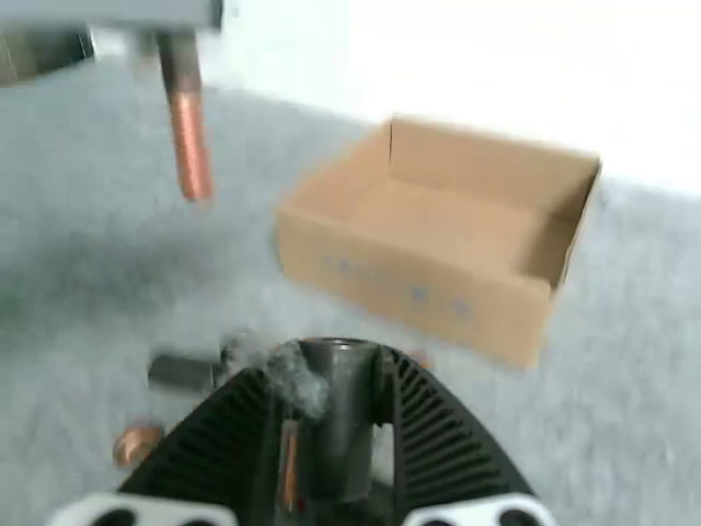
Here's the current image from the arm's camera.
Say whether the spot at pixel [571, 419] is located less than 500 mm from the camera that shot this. yes
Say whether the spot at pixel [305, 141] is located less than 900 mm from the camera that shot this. yes
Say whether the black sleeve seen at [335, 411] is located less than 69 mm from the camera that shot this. no
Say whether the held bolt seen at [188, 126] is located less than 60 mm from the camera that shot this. no
